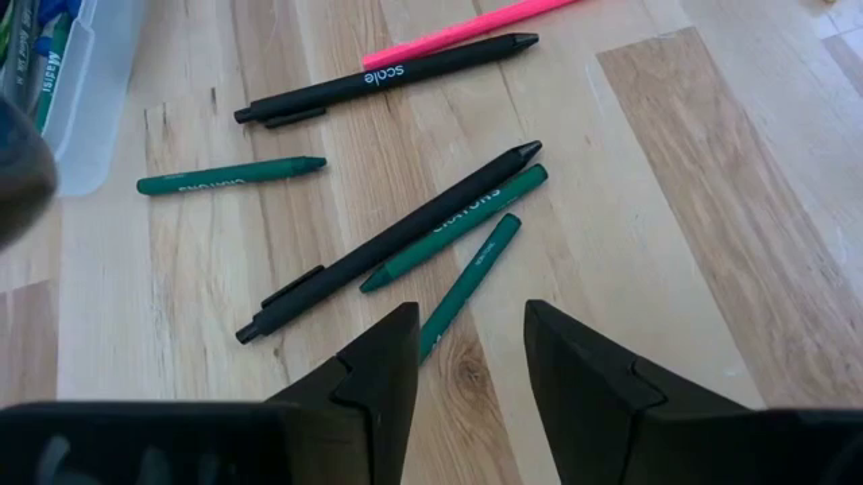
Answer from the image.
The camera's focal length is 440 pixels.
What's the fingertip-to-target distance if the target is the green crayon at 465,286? About 59mm
